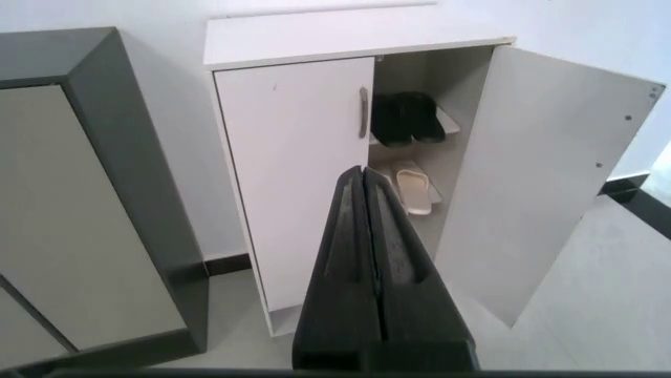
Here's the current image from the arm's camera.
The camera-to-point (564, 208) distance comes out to 59.9 centimetres.
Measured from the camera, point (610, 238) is 121.8 centimetres away.
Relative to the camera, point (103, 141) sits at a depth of 53.2 centimetres.
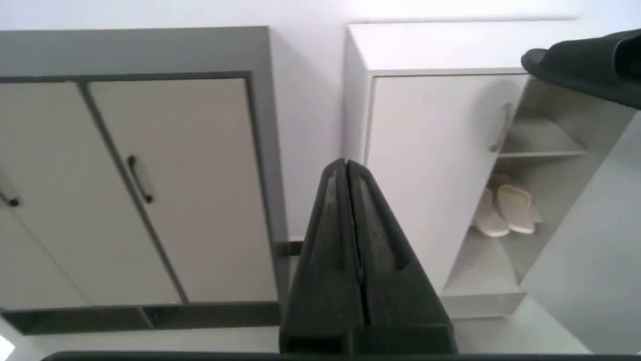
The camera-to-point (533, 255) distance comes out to 84.9 centimetres.
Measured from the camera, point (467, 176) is 63.2 centimetres away.
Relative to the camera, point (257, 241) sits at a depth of 72.7 centimetres.
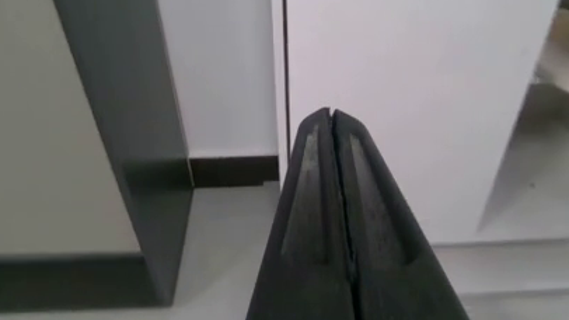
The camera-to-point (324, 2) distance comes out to 39.9 centimetres.
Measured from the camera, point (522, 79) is 45.4 centimetres away.
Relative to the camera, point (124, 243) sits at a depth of 60.4 centimetres.
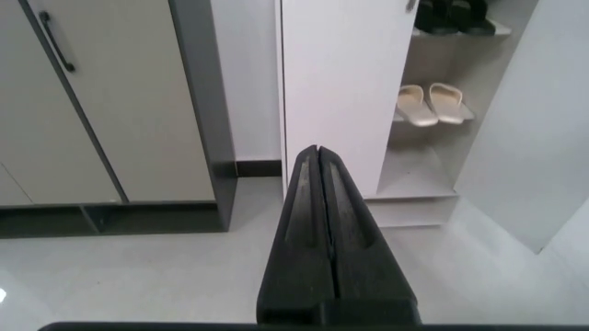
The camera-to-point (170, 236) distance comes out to 92.4 centimetres.
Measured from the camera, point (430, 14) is 65.8 centimetres away.
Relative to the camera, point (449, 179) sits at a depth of 87.5 centimetres.
